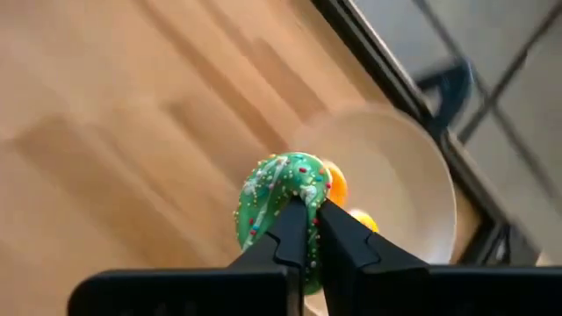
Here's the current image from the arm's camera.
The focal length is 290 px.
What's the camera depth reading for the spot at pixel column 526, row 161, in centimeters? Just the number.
184.9
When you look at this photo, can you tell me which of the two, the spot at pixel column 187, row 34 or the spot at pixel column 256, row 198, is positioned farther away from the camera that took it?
spot at pixel column 187, row 34
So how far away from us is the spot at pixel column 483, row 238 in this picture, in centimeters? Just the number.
33.6
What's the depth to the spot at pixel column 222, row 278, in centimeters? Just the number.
3.5
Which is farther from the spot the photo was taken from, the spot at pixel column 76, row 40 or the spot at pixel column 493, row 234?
spot at pixel column 493, row 234
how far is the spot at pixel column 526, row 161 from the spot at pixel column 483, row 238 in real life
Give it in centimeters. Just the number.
202.2
